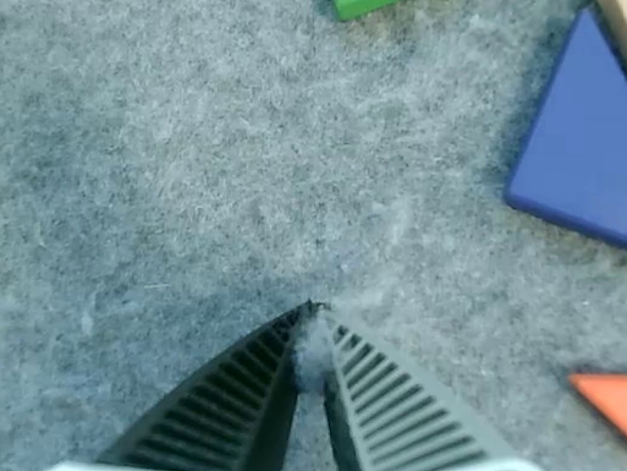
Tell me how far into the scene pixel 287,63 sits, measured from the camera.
14.3 centimetres
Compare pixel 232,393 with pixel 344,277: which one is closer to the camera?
pixel 232,393
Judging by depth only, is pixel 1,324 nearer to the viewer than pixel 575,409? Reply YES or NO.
NO
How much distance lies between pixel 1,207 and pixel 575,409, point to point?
15.5 centimetres
